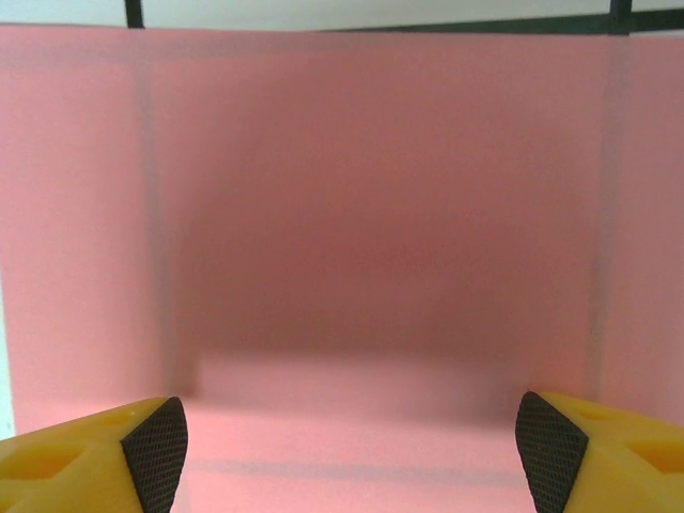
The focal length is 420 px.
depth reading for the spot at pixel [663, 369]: 9.3 cm.
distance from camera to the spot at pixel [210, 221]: 9.7 cm.
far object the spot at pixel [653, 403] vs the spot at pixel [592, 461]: The spot at pixel [653, 403].
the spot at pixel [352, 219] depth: 9.4 cm.
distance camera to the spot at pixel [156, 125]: 9.4 cm.
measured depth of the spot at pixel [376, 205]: 9.3 cm.
